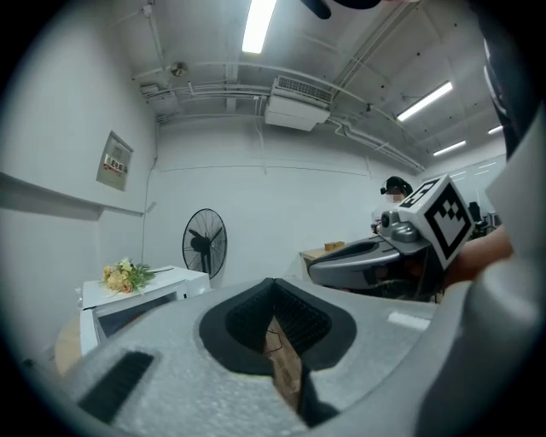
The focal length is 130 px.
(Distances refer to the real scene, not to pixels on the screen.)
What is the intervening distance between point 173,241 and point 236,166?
1422 mm

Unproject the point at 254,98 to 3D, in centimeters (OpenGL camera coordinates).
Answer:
(-28.4, 181.0, -157.6)

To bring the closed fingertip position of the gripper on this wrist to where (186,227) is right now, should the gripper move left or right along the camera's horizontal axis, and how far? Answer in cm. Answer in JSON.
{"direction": "left", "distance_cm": 77.2}

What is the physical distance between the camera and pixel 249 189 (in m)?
1.89

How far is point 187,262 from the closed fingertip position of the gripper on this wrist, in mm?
1229

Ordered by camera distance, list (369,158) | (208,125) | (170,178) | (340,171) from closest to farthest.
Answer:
(170,178) < (208,125) < (340,171) < (369,158)

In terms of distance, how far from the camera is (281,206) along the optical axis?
1.99m

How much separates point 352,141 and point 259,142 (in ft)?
7.77

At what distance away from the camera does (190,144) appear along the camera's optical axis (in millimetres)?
1686

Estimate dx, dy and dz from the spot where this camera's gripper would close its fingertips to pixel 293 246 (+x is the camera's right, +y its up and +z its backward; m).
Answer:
(0.307, -0.432, -1.870)

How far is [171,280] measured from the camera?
1.222ft

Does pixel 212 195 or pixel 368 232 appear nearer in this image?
pixel 212 195

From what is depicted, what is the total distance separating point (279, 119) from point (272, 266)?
92.04 inches

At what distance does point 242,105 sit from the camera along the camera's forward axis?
1869mm

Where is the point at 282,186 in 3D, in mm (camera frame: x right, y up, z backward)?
(156, 465, -2028)

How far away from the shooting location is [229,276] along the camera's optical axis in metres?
1.68

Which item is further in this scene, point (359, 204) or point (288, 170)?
point (359, 204)

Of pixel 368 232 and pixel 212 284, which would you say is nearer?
pixel 212 284

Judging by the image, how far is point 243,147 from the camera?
75.54 inches

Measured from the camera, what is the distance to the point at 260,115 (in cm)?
190.7

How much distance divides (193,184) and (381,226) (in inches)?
80.78

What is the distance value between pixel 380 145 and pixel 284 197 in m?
2.70

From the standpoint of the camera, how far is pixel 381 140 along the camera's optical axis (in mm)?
2134

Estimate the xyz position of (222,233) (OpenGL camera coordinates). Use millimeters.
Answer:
(-686, -244, -1665)

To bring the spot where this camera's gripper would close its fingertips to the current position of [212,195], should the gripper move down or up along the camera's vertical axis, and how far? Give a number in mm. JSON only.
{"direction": "up", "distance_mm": 346}

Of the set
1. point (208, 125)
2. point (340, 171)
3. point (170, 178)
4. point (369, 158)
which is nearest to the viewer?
point (170, 178)

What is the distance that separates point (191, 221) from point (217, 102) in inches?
83.87
